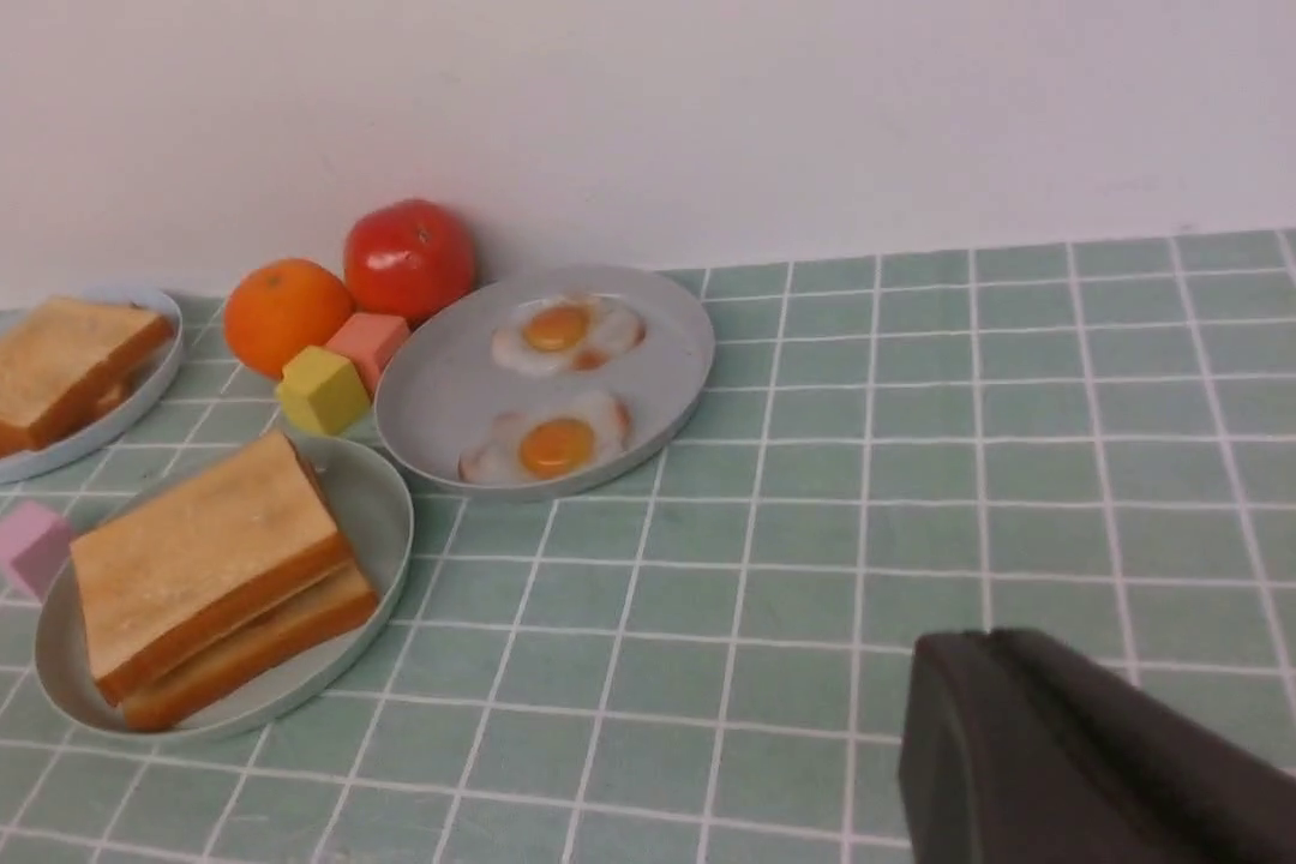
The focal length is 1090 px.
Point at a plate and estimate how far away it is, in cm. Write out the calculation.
Location: (445, 388)
Edges: (375, 413), (713, 356)
Size in the image = √((713 − 375)² + (413 − 356)²) = 343 px
True size ≈ 18.3 cm
Distance from the camera = focal length × true size / size in the image = 1090 × 18.3 / 343 = 58.2 cm
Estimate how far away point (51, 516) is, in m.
0.560
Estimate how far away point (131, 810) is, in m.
0.453
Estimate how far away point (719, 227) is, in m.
0.629
